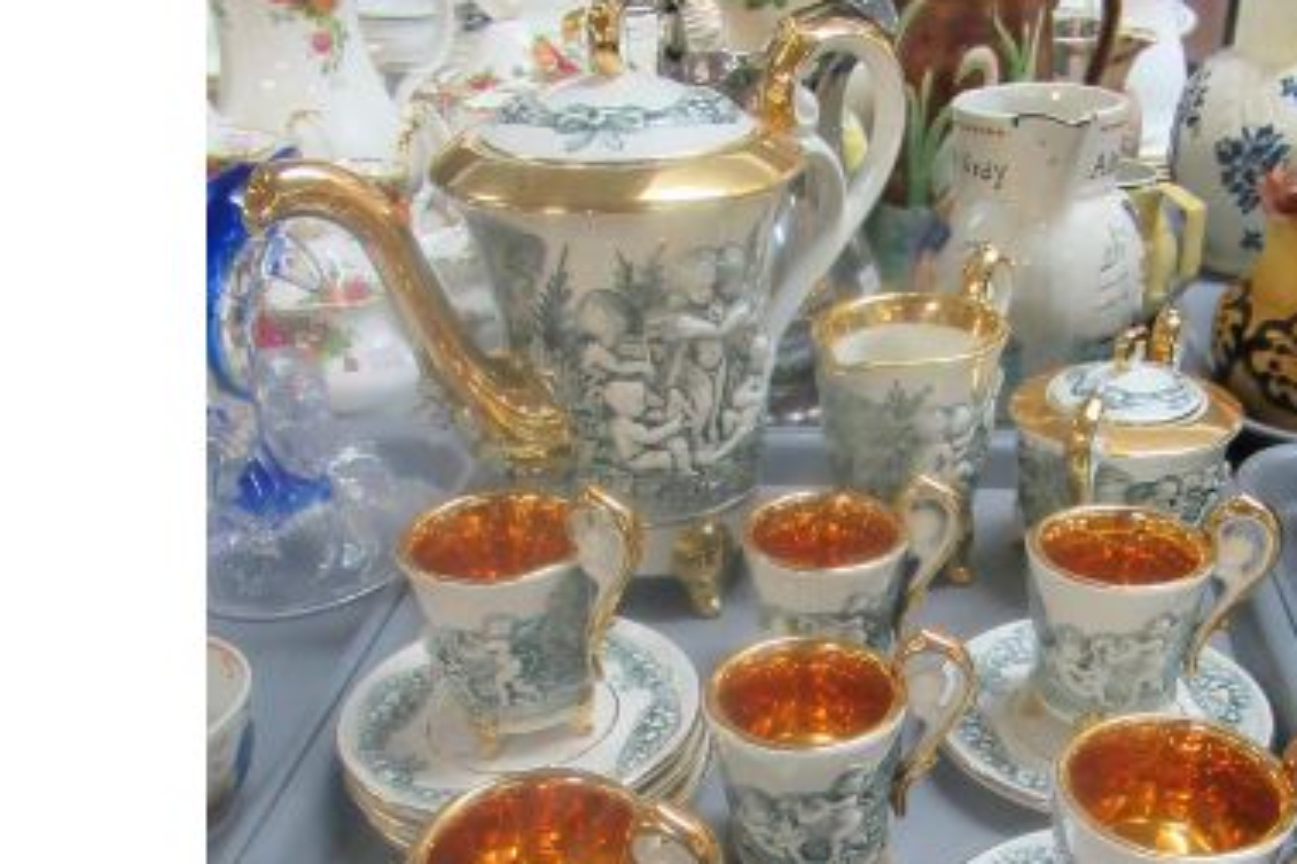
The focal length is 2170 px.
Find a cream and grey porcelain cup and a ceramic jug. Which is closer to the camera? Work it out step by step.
Cream and grey porcelain cup: at (1188, 851), depth ≈ 62.2 cm
Ceramic jug: at (627, 273), depth ≈ 69.1 cm
Depths: 62.2 < 69.1
Closer to the camera: cream and grey porcelain cup
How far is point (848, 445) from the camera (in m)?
0.765
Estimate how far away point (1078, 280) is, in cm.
84.1
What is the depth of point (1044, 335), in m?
0.853
